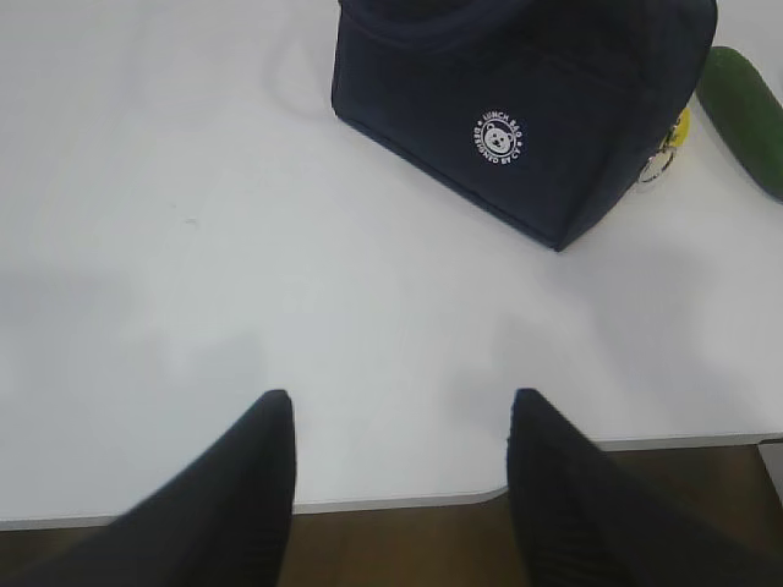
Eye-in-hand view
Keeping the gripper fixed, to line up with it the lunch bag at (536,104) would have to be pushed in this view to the left.
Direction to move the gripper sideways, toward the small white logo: right.
